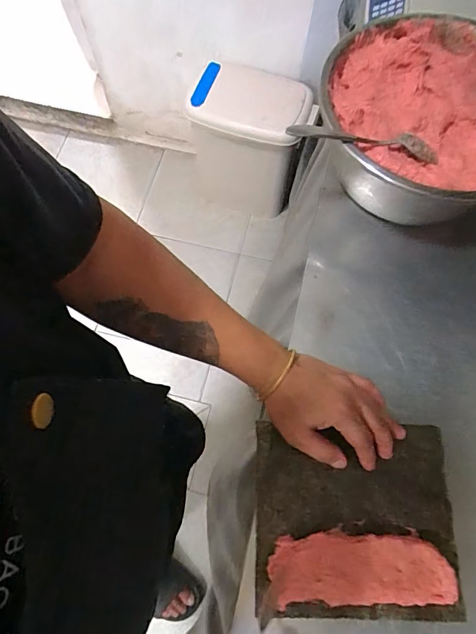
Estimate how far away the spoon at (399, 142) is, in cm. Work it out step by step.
Opposite edges: (288, 127), (437, 157)
Actual size parallel to the image plane ≈ 17.0 cm
Size in the image = √((437 - 288)² + (157 - 127)²) = 152 px
Focal length ≈ 410 px
Depth = focal length · actual size / size in the image = 410 · 17.0 / 152 = 45.9 cm
